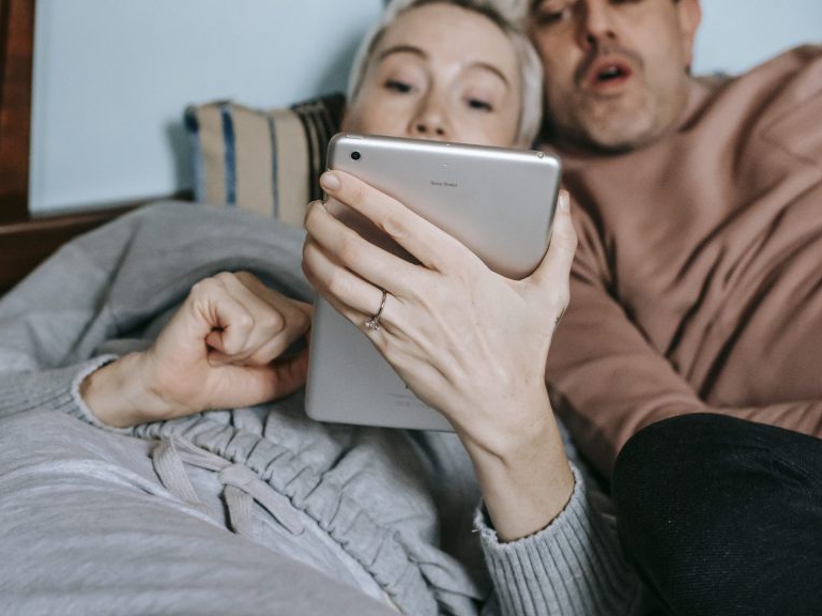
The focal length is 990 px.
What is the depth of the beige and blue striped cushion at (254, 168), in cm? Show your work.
Edge pixels: (183, 121), (341, 121)
Actual size ~ 23.6 cm
Apparent size = 341 - 183 = 158 px
Depth = focal length * actual size / apparent size = 990 * 23.6 / 158 = 147.9 cm
